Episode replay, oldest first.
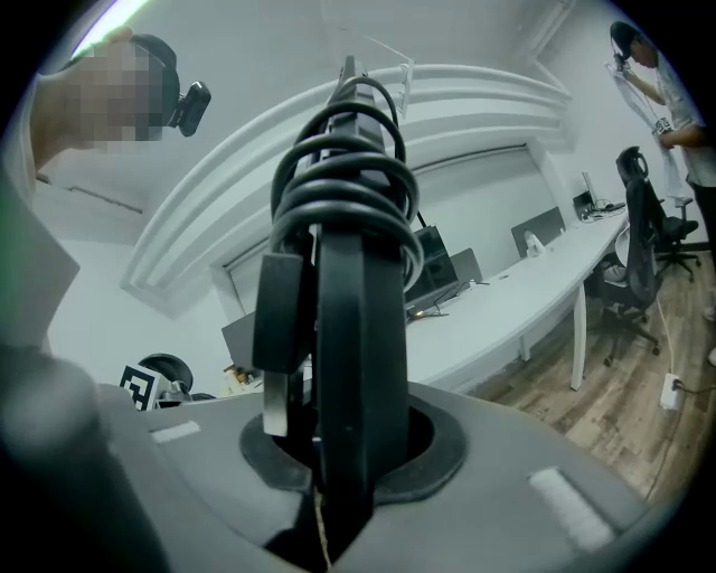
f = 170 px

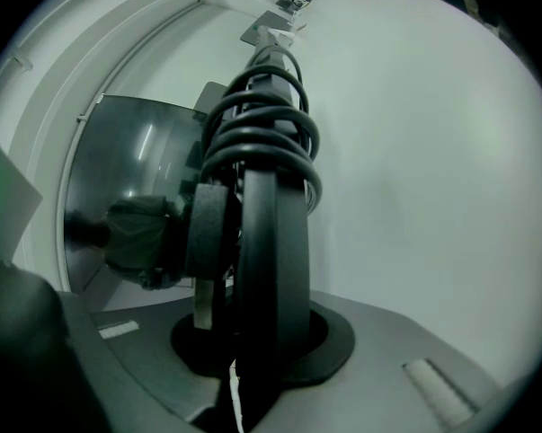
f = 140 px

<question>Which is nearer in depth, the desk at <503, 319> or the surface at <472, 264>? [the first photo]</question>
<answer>The desk at <503, 319></answer>
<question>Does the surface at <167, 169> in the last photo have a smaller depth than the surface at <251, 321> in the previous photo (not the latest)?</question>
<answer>Yes</answer>
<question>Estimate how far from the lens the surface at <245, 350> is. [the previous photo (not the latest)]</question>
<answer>Roughly 1.009 metres</answer>
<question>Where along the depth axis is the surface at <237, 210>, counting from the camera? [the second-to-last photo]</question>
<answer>Roughly 1.050 metres</answer>
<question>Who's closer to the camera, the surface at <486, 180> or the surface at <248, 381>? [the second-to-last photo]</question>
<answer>The surface at <248, 381></answer>
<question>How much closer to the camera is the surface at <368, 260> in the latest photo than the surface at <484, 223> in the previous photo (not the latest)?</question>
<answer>1.118 metres</answer>
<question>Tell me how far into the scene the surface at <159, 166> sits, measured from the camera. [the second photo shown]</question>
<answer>Roughly 0.221 metres</answer>
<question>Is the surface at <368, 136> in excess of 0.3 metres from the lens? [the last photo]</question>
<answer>No</answer>
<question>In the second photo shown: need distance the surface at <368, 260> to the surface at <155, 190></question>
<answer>Roughly 0.358 metres</answer>
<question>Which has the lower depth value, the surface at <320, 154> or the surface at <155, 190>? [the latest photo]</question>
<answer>The surface at <320, 154></answer>
